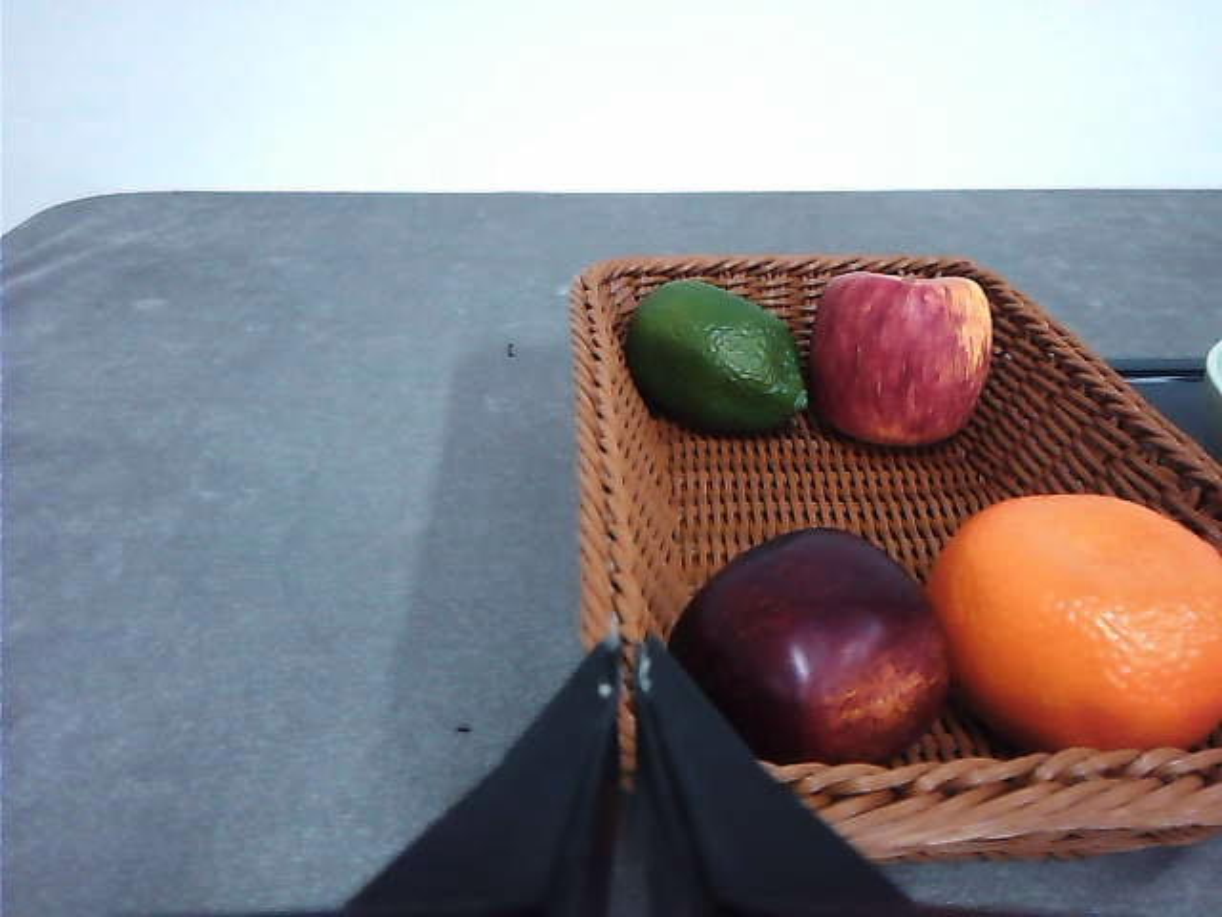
### Suppose the image is mirrored across its horizontal midline. Is the dark red apple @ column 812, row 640 then right or left of centre?
A) left B) right
B

### Which way should the gripper drift, right or left, to bump into the dark red apple?
A) right B) left
A

### Suppose the dark red apple and the green fruit @ column 711, row 358 were shifted, keeping their distances from the camera, so it looked straight through both. Which would be at the back, the dark red apple or the green fruit @ column 711, row 358?
A) the dark red apple B) the green fruit
B

### With a depth crop keeping only points farther than some threshold, which of the green fruit @ column 711, row 358 or the dark red apple could be kept while the other is removed?
A) the green fruit B) the dark red apple
A

